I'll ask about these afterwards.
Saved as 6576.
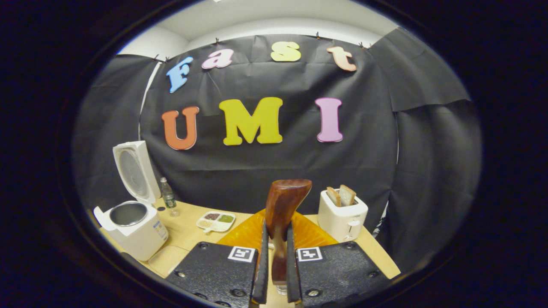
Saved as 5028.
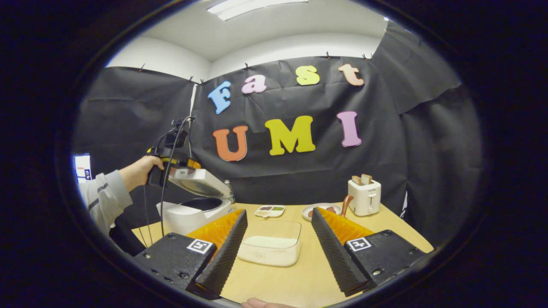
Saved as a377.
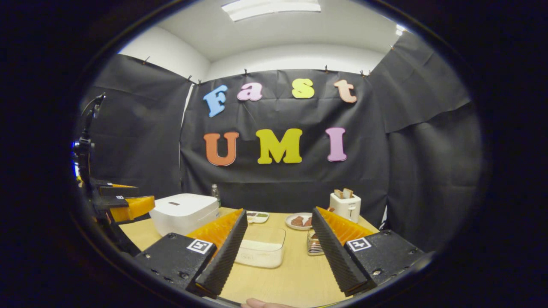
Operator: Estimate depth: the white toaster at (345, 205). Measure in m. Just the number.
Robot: 0.551
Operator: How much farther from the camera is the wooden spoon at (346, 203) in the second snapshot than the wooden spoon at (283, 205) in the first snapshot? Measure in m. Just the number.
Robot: 0.311
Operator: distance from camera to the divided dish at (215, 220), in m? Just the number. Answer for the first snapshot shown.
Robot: 0.510
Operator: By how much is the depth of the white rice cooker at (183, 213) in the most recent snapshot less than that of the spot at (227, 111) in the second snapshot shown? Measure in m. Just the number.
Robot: 0.734
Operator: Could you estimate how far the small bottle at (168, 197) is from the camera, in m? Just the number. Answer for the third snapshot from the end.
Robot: 0.473
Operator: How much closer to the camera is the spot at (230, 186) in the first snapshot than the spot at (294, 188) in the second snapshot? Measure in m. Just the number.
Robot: 0.214
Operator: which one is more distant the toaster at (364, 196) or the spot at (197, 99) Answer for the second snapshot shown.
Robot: spot at (197, 99)
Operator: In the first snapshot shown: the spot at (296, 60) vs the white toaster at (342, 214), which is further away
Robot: spot at (296, 60)
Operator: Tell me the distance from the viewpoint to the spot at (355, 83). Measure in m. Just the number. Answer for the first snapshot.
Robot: 0.676
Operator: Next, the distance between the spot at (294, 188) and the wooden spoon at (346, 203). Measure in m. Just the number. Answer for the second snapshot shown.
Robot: 0.635
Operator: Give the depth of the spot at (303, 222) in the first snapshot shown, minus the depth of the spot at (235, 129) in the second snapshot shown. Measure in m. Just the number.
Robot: -0.975
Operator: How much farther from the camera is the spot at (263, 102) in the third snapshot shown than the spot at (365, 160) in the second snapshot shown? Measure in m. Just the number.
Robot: 0.235
